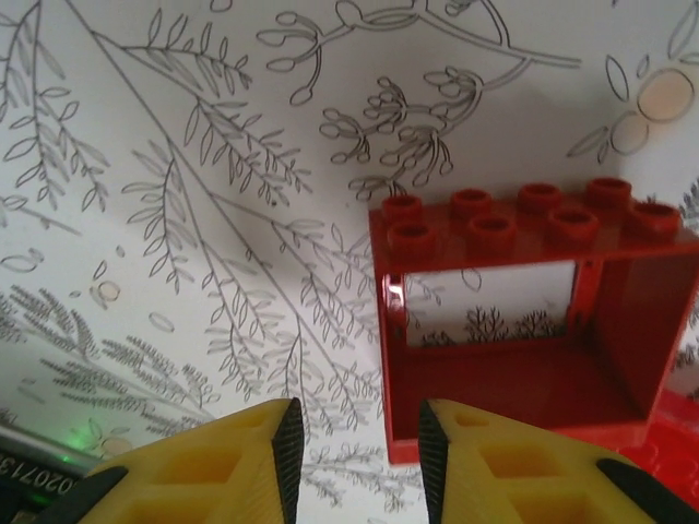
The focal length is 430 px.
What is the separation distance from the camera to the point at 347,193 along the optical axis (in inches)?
4.17

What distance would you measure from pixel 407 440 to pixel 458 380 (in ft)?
0.082

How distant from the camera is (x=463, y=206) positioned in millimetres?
95

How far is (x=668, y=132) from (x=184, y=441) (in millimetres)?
123

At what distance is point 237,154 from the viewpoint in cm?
10.1

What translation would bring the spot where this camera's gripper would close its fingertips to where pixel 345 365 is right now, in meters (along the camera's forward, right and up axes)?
(0.039, -0.004, 0.002)

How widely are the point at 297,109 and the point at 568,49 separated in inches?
2.38

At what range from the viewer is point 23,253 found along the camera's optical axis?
0.370 feet

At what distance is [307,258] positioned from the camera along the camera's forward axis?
0.376 ft

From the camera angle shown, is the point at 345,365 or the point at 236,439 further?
the point at 345,365

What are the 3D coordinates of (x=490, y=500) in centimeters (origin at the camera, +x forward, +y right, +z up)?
(5.4, 1.8, -3.0)

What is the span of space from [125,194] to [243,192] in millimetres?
30

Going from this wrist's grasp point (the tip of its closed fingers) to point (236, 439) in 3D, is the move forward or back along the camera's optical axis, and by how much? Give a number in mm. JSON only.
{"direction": "back", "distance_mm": 22}

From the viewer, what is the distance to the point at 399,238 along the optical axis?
82 millimetres

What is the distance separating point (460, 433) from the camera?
7.2 centimetres

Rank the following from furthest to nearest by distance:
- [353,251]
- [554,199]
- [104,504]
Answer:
[353,251] → [554,199] → [104,504]

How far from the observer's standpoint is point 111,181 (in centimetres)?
10.4

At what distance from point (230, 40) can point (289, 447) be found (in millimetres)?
84

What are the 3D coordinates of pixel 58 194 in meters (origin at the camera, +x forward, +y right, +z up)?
(0.105, -0.074, 0.017)

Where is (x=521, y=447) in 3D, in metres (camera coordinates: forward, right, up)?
(0.070, 0.028, -0.030)

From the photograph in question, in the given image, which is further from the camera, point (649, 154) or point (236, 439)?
point (649, 154)

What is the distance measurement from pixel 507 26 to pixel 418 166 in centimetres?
3.4

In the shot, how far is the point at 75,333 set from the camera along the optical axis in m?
0.126

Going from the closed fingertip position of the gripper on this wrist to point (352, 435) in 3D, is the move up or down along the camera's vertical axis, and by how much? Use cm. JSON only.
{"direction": "down", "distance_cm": 2.6}

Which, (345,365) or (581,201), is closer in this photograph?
(581,201)

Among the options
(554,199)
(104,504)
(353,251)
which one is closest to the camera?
(104,504)

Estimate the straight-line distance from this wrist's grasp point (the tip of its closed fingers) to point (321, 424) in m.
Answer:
0.057
